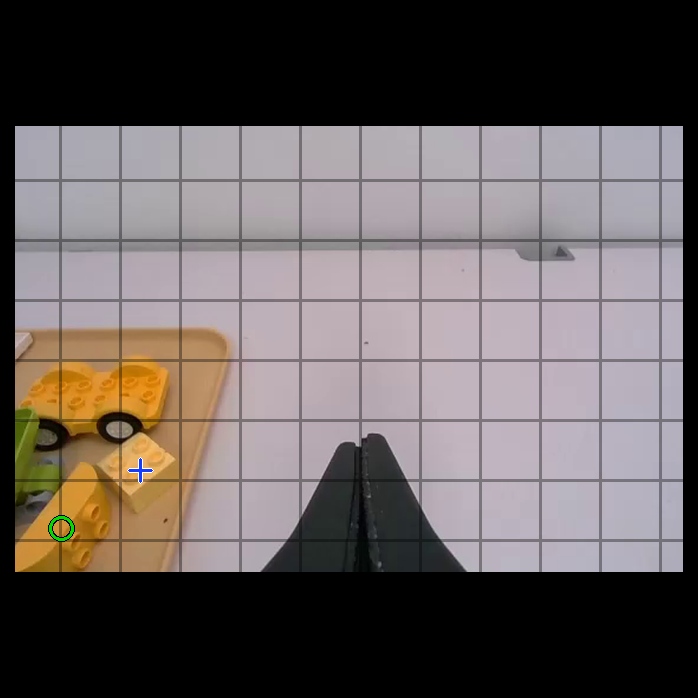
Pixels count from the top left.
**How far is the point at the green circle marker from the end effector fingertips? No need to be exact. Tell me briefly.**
Around 23 cm, I'd say.

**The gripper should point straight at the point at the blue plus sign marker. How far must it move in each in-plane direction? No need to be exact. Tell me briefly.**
About 13 cm left and 14 cm down.

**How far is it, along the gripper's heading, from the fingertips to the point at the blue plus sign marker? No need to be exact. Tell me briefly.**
Something like 13 cm.

